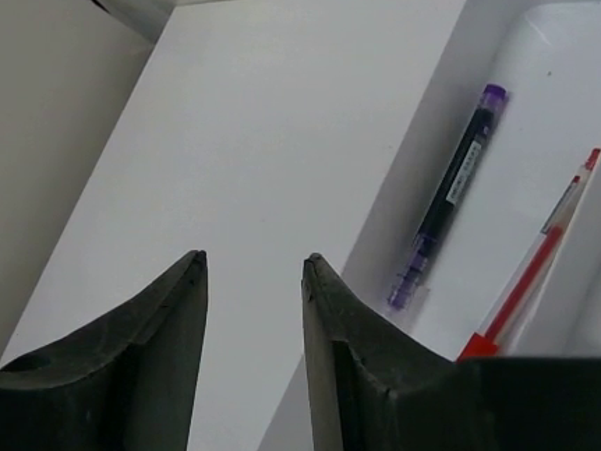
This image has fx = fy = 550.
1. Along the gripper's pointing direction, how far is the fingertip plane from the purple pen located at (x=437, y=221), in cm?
6.7cm
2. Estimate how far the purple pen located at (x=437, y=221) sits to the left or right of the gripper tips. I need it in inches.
right: 3.0in
